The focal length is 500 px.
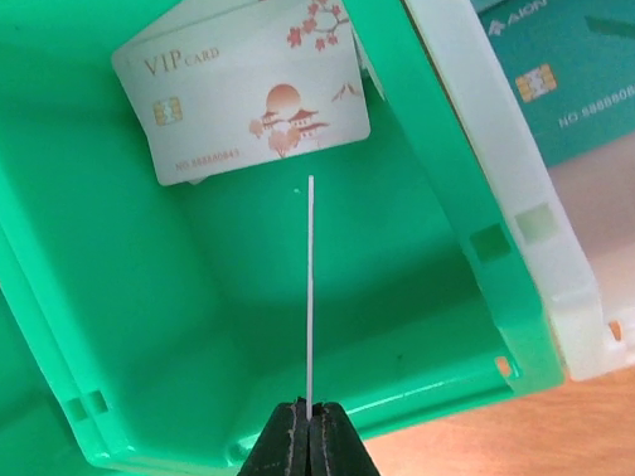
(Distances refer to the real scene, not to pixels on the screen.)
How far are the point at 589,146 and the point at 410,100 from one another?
3.53 inches

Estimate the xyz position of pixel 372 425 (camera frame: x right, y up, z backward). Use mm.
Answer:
(18, -62, -163)

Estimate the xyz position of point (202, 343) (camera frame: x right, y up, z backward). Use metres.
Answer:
(-0.043, -0.039, -0.182)

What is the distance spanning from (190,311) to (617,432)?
161 millimetres

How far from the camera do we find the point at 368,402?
0.498 feet

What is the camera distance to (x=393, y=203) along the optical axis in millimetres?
184

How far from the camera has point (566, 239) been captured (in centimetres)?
10.0

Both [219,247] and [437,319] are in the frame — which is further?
[219,247]

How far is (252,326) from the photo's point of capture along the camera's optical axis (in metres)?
0.206

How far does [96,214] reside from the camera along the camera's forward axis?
158mm

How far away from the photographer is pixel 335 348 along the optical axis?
0.198m

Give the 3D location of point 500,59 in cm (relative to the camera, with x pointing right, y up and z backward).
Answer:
(5.9, 5.7, -16.2)

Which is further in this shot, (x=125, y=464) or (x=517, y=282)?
(x=125, y=464)

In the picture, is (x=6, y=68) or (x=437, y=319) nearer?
(x=6, y=68)

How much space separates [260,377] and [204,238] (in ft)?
0.204

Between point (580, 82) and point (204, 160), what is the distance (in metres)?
0.130

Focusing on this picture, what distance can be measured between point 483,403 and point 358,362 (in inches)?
1.75

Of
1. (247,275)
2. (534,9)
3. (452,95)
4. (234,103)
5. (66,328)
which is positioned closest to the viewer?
(452,95)

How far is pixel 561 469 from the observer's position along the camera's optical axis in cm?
18.3

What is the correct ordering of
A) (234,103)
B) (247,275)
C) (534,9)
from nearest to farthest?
(534,9)
(234,103)
(247,275)

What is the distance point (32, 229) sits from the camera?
0.439ft

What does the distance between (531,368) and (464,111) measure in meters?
0.072

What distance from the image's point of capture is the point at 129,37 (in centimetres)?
18.5
